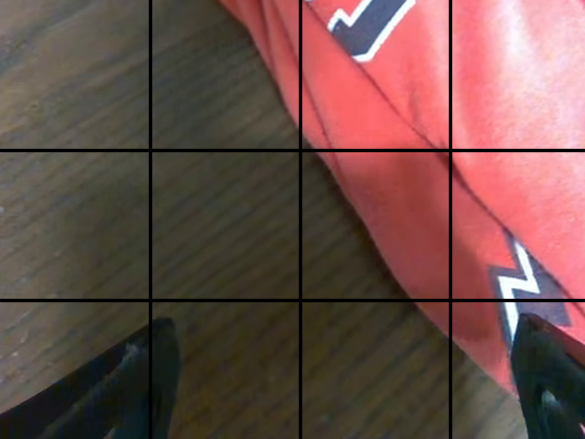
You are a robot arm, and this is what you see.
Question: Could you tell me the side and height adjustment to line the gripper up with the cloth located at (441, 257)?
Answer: Right: 2.5 cm; up: 1.1 cm.

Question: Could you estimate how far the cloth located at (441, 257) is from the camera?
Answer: 11.0 cm.

